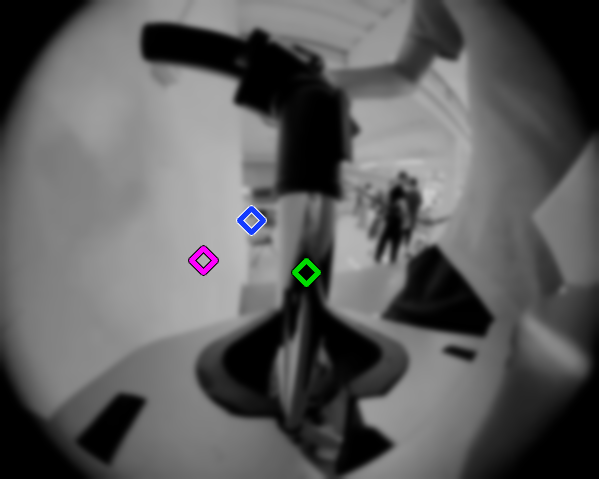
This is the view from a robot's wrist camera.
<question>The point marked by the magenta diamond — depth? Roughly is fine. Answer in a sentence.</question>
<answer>I'd say 0.5 m.</answer>
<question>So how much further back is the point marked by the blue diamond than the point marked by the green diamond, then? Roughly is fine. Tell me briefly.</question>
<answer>4.0 m more distance.</answer>
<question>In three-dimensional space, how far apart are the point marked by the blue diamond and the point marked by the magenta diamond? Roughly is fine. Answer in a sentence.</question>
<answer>It's about 3.7 m.</answer>
